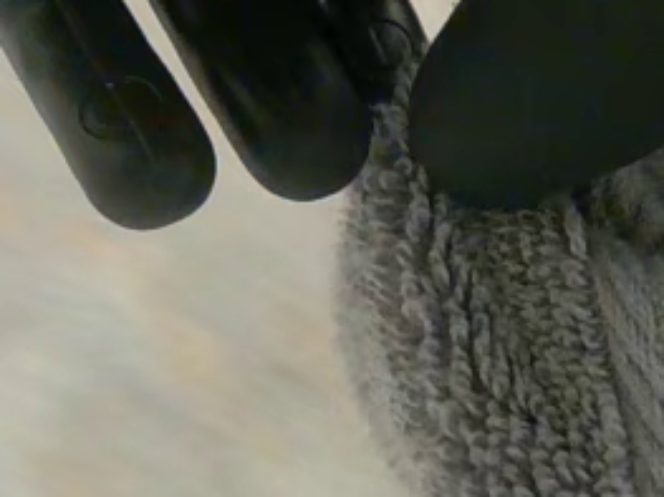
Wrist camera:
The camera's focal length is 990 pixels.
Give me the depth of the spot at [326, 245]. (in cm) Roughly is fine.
53 cm

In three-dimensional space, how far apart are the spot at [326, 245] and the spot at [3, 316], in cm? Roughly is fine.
18 cm

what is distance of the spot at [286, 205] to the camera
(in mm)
539 mm

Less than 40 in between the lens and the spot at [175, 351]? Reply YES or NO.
YES

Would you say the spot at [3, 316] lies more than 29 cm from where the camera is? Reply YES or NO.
YES

